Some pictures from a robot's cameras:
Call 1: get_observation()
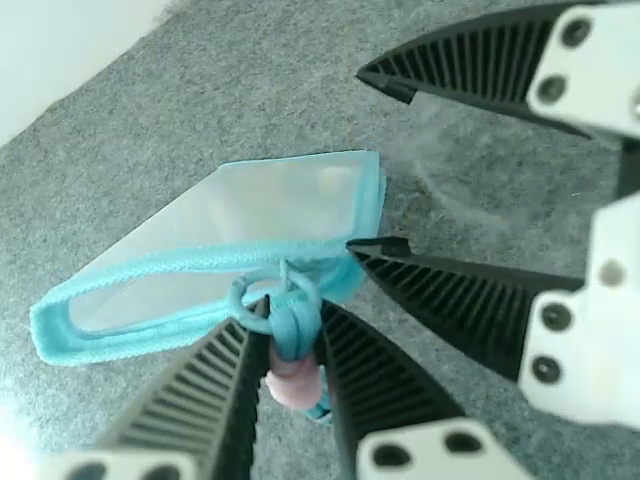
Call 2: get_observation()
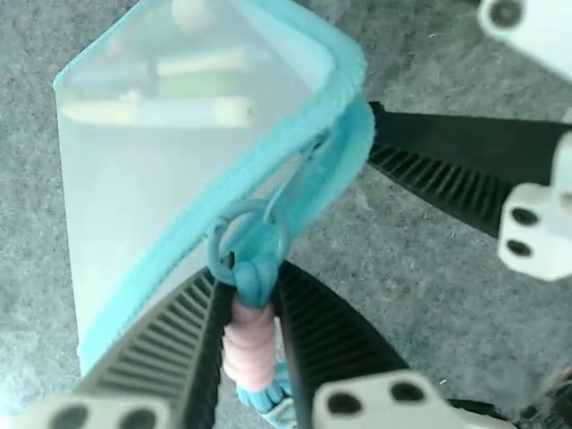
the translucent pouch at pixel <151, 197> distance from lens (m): 0.257
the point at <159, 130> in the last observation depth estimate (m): 0.249
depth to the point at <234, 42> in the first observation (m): 0.369
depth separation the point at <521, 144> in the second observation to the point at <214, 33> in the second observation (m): 0.138
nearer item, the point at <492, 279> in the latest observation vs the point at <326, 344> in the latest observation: point at <326, 344> in the latest observation
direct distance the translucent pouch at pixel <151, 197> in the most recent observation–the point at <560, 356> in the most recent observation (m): 0.267
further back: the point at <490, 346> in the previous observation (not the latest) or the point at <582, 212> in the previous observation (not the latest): point at <582, 212> in the previous observation (not the latest)
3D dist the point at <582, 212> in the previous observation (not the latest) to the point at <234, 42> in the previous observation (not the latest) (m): 0.286
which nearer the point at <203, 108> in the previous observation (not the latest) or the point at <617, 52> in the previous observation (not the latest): point at <617, 52> in the previous observation (not the latest)
